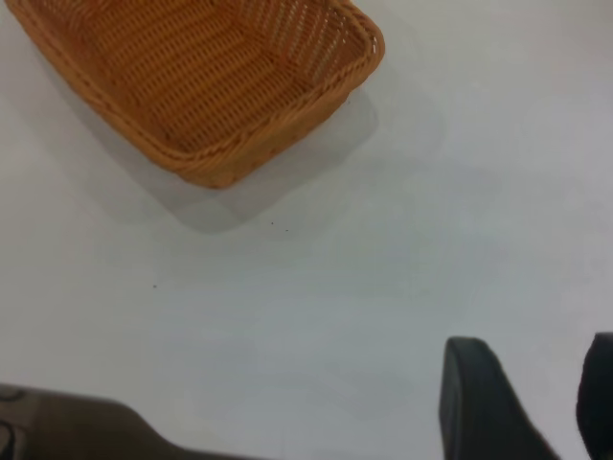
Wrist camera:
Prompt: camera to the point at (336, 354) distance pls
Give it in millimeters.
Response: 420 millimetres

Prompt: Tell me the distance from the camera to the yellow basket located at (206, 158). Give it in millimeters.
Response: 375 millimetres

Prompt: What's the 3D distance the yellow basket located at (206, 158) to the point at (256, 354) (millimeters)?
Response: 145 millimetres

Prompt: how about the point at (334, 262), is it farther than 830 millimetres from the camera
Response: no

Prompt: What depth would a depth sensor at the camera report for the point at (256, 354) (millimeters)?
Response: 420 millimetres

